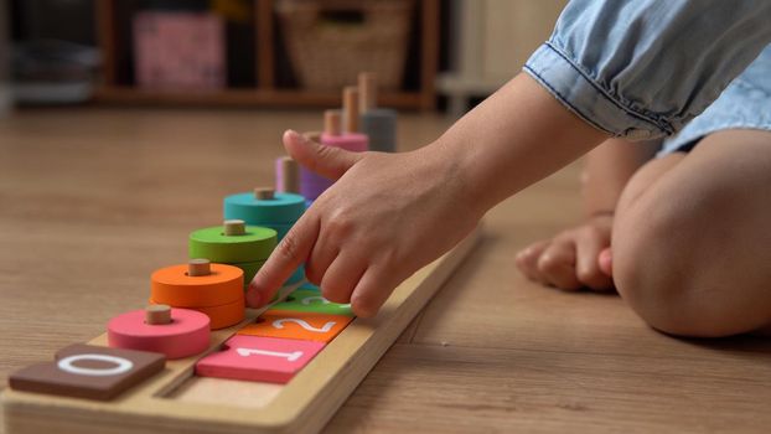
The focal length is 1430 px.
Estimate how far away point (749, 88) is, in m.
0.586
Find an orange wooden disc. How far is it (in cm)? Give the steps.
Pixel: (197, 287)
Endpoints: (150, 288), (243, 285)
Size in pixels = sqrt((243 - 150)^2 + (288 - 285)^2) = 93 px
Real size ≈ 3.2 cm
Depth = focal length * real size / size in pixels = 1430 * 3.2 / 93 = 49.2 cm
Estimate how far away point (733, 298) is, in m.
0.530
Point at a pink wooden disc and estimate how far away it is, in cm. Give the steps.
Pixel: (161, 335)
Endpoints: (107, 331), (208, 334)
Size in pixels = sqrt((208 - 107)^2 + (334 - 331)^2) = 101 px
Real size ≈ 3.3 cm
Depth = focal length * real size / size in pixels = 1430 * 3.3 / 101 = 46.7 cm
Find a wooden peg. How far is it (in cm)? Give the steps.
Pixel: (350, 108)
Endpoints: (350, 86), (350, 132)
Size in pixels = 132 - 86 = 46 px
Real size ≈ 2.1 cm
Depth = focal length * real size / size in pixels = 1430 * 2.1 / 46 = 65.3 cm
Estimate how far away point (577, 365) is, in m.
0.514
